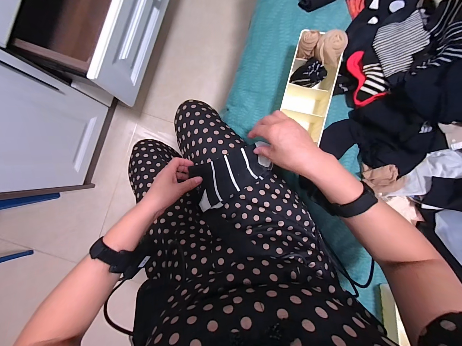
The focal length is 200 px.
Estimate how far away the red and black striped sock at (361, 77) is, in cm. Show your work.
Opposite edges: (349, 57), (373, 101)
True size ≈ 11.0 cm
Size in the image = √((373 − 349)² + (101 − 57)²) = 50 px
Distance = focal length × true size ÷ size in the image = 200 × 11.0 ÷ 50 = 44.0 cm
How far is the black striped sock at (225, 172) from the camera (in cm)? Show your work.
Opposite edges: (189, 177), (266, 144)
True size ≈ 17.0 cm
Size in the image = √((266 − 189)² + (177 − 144)²) = 84 px
Distance = focal length × true size ÷ size in the image = 200 × 17.0 ÷ 84 = 40.5 cm
